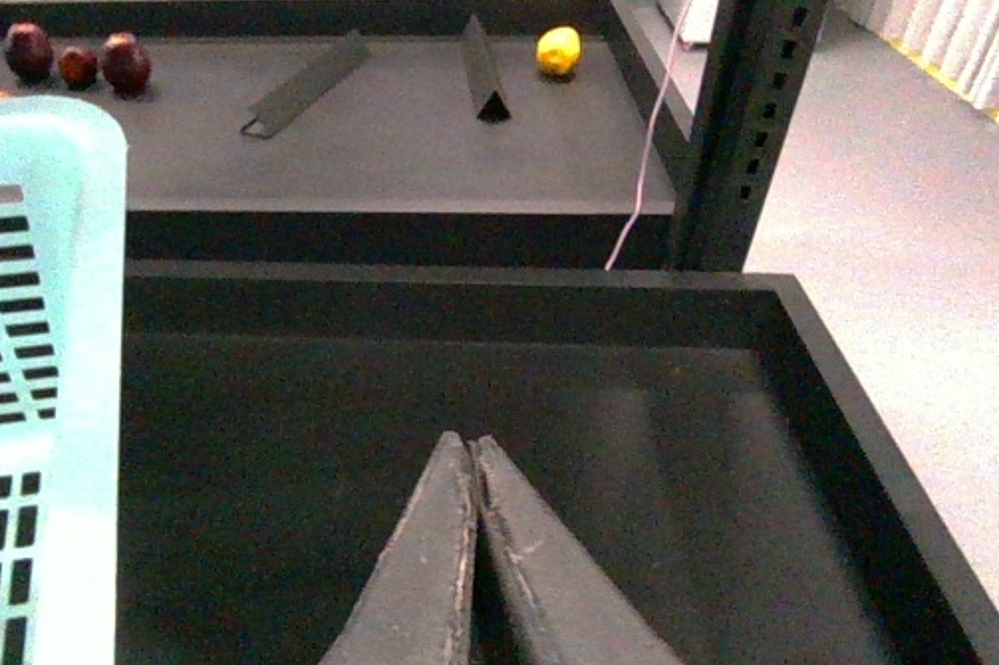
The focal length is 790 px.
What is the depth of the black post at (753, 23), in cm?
59.1
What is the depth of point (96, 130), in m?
0.30
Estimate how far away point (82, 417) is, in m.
0.22
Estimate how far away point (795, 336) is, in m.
0.66
